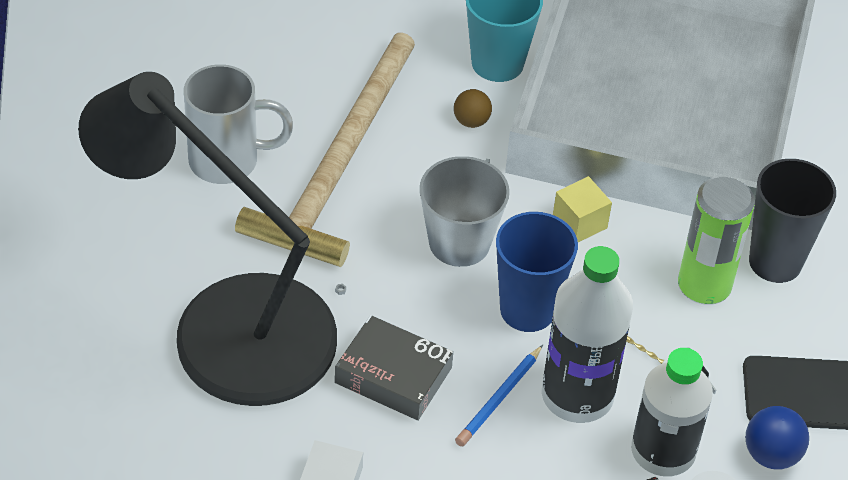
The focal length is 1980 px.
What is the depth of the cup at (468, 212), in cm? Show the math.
Physical size ≈ 10.4 cm
Opposite edges: (458, 156), (477, 262)
Apparent size = sqrt((477 - 458)^2 + (262 - 156)^2) = 108 px
Depth = focal length * physical size / apparent size = 1980 * 10.4 / 108 = 190.7 cm
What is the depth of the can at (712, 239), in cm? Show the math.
Physical size ≈ 5.2 cm
Opposite edges: (688, 233), (742, 247)
Apparent size = sqrt((742 - 688)^2 + (247 - 233)^2) = 56 px
Depth = focal length * physical size / apparent size = 1980 * 5.2 / 56 = 183.9 cm
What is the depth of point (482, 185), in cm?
192.4
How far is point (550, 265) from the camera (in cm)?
187.6
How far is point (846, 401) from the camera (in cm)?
183.3
